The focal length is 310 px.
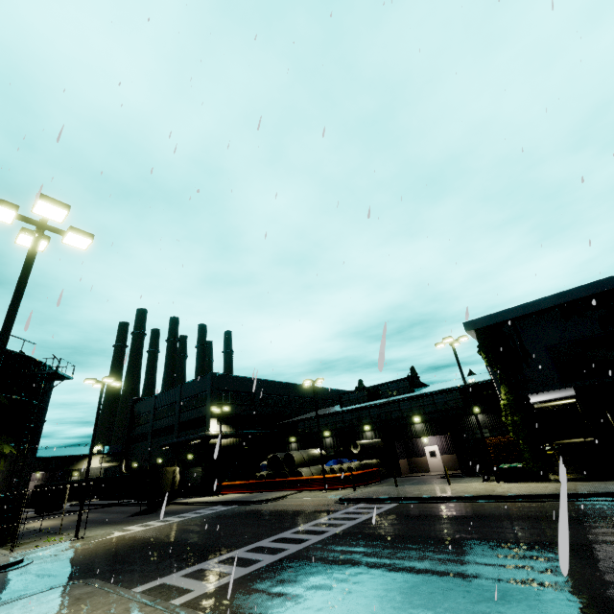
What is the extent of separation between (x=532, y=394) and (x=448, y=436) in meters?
14.5

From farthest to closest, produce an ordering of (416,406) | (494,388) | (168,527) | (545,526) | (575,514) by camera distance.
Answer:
(416,406), (494,388), (168,527), (575,514), (545,526)

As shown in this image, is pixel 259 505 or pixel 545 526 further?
pixel 259 505

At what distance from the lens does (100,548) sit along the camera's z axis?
16641 mm

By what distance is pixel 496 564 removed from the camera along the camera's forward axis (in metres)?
8.46

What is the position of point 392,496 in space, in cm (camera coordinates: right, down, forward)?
(553, 1220, 1977)

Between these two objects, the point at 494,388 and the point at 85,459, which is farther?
the point at 85,459

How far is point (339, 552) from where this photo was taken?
1114cm

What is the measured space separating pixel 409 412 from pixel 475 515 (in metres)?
20.6

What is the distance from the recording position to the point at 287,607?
7480 mm

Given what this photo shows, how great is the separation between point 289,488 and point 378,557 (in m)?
23.1

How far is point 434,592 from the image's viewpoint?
735 cm

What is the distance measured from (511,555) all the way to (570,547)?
5.90 feet

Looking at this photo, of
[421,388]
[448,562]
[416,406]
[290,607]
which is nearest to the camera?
[290,607]

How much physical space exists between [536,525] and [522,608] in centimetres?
695

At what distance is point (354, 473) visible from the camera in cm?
2778

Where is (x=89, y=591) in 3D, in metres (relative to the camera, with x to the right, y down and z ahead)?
(-6.67, 8.74, 9.43)

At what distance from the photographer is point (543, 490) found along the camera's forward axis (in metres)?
16.0

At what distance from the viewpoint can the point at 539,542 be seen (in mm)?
9688

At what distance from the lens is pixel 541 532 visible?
10.5 m

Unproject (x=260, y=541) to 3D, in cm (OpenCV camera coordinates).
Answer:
(-211, 1066, 1395)

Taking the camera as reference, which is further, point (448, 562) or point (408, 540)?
point (408, 540)

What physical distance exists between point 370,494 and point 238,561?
1322 cm
